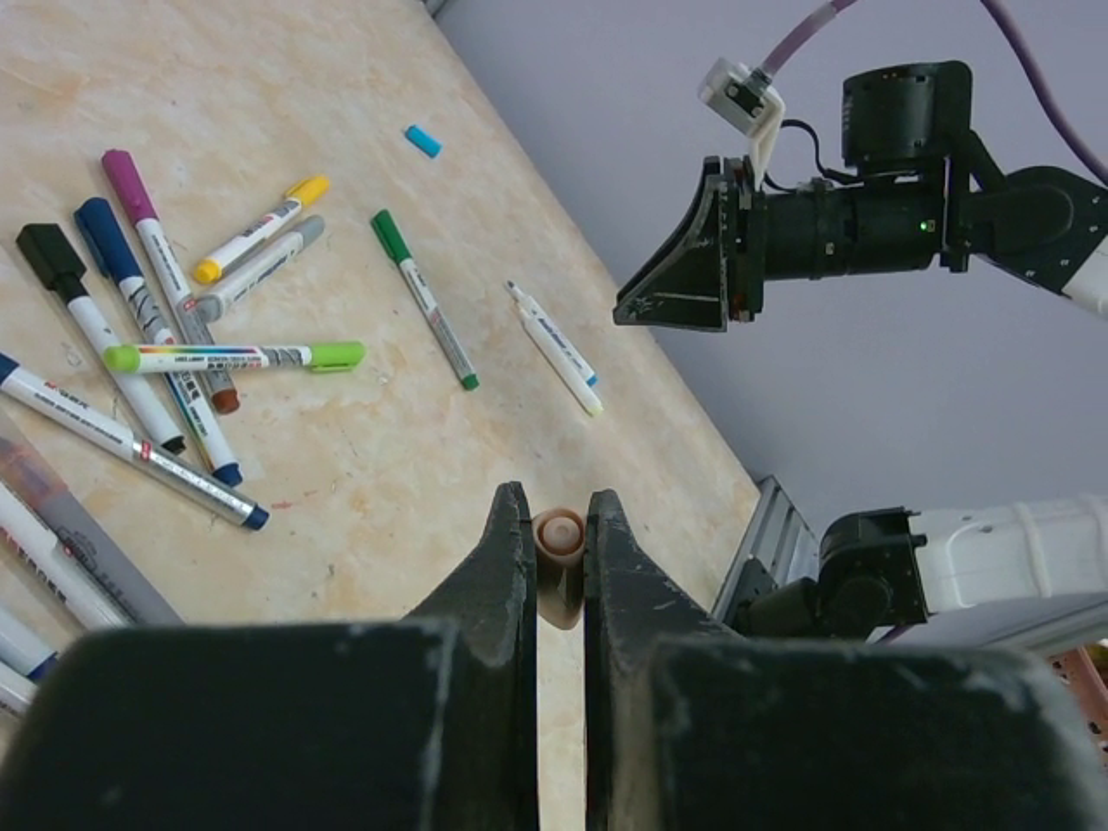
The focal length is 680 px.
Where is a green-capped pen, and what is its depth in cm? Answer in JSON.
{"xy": [383, 224], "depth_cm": 45.9}
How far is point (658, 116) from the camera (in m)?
0.772
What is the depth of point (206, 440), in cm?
27.2
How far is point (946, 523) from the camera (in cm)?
46.3
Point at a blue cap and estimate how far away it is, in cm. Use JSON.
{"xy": [101, 232], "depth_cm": 28.5}
